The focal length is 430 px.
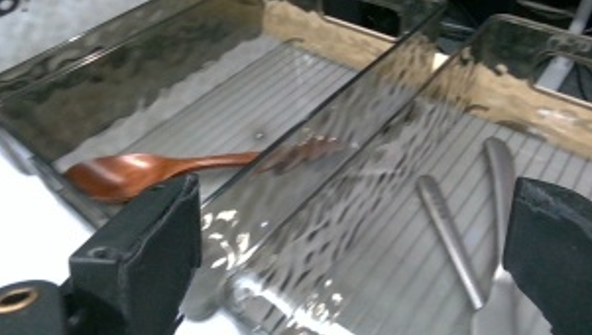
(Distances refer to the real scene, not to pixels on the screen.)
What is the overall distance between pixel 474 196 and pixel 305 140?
0.123 m

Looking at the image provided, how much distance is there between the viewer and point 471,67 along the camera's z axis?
291 millimetres

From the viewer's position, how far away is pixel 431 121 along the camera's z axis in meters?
0.271

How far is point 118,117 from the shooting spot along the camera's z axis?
12.57 inches

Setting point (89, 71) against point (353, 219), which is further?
point (89, 71)

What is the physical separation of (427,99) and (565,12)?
1765mm

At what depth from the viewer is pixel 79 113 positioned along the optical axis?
29.9 centimetres

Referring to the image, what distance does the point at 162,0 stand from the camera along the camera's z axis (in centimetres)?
32.9

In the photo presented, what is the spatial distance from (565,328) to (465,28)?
5.536ft

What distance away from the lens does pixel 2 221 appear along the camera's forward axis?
0.937 ft

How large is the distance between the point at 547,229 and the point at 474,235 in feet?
0.586

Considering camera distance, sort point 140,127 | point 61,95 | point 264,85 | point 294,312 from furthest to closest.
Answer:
1. point 264,85
2. point 140,127
3. point 61,95
4. point 294,312

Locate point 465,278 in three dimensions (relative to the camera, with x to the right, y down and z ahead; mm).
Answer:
(91, 60, 226)

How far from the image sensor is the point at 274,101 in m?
0.346

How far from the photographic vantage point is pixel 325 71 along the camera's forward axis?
0.366m

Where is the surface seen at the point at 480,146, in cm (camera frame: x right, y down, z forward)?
(13.2, -1.5, 30.0)

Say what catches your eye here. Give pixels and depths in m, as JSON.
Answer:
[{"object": "reddish-brown wooden spoon", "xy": [156, 170], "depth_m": 0.288}]

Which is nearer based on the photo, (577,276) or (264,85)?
(577,276)
